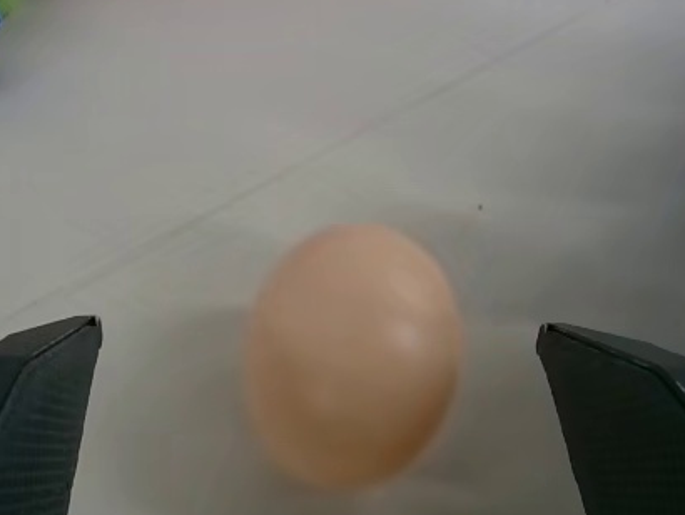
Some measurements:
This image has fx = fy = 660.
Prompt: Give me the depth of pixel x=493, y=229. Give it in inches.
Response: I'd say 6.9 in.

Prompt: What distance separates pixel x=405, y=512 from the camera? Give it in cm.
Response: About 12.1 cm.

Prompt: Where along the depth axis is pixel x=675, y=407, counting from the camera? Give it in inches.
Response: Maybe 2.8 in.

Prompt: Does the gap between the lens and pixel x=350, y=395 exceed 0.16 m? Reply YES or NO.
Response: NO

